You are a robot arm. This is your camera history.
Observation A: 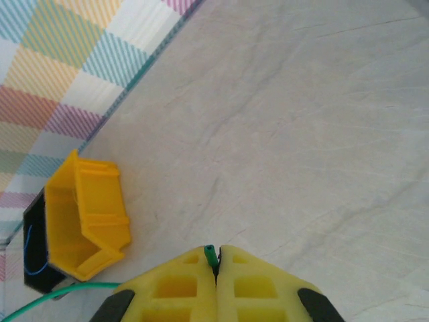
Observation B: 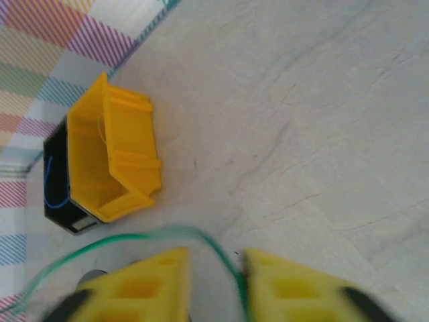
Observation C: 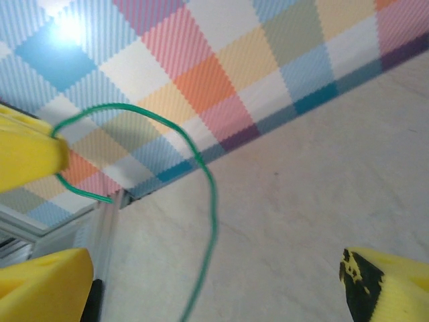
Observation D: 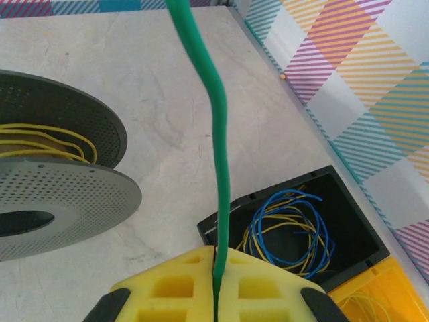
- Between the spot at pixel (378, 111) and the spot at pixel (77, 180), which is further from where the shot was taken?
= spot at pixel (378, 111)
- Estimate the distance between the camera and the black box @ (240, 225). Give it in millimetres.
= 342
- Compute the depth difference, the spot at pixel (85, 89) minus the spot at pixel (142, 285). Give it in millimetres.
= 337
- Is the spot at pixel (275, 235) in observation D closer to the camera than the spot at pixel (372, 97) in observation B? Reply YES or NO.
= NO.
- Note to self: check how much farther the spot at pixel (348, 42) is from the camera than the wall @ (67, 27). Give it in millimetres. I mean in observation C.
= 74
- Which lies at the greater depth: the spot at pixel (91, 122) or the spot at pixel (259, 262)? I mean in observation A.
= spot at pixel (91, 122)
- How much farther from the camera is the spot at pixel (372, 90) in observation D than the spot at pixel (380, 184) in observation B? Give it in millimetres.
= 198
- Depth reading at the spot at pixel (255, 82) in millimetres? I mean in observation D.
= 494
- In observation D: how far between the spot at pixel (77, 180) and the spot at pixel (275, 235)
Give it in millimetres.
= 264
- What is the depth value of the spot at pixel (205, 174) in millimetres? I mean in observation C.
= 520
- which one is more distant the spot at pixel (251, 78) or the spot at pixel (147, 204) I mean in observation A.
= spot at pixel (147, 204)
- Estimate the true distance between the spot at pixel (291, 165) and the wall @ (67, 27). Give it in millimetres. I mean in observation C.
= 405
